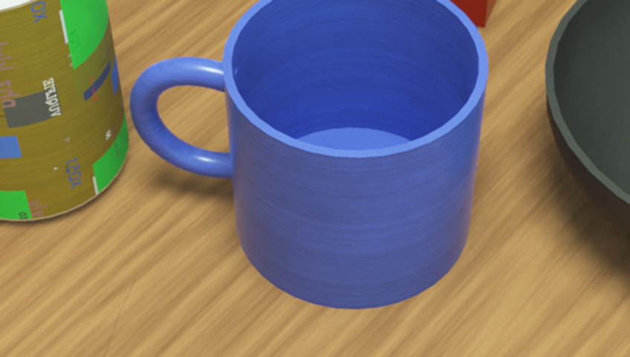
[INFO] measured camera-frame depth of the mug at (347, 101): 52.1 centimeters
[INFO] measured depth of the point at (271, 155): 43.2 centimeters
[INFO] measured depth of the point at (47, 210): 49.9 centimeters
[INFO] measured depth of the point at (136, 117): 48.0 centimeters
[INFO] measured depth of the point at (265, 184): 44.6 centimeters
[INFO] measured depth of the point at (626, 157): 51.8 centimeters
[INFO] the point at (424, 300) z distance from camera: 48.1 centimeters
